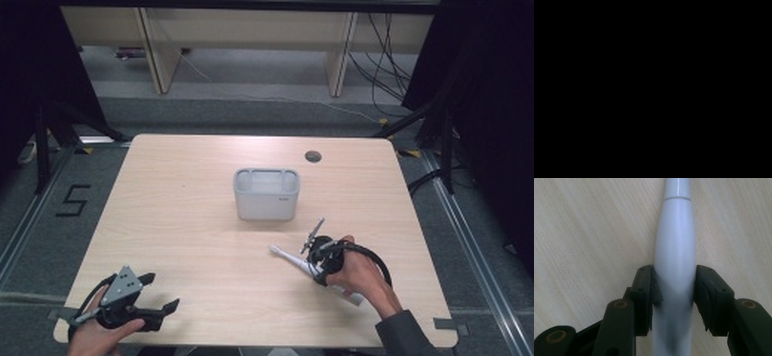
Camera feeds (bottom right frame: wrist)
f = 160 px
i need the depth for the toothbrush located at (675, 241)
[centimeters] 8 cm
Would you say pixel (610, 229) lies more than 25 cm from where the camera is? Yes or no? no
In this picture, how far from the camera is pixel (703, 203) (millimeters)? 106 mm
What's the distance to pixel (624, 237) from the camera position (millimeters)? 110 mm
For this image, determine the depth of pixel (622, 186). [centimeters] 10 cm
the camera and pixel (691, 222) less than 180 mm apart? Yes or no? yes
